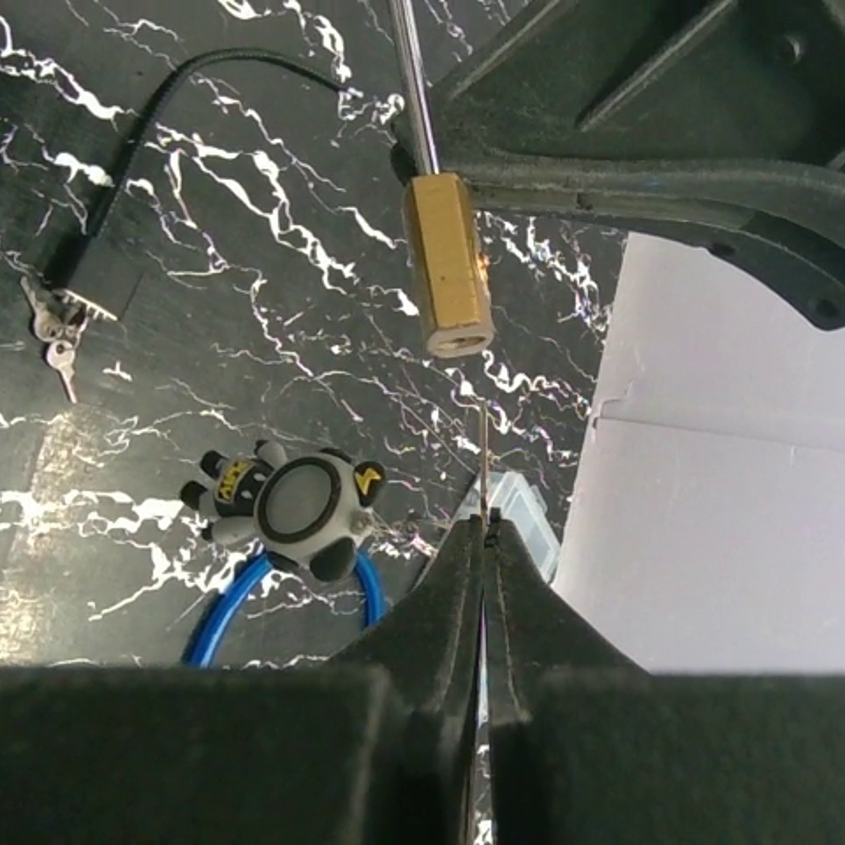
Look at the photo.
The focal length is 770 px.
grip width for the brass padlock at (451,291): 1.1 cm
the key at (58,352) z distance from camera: 38.0 cm
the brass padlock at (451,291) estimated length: 3.3 cm
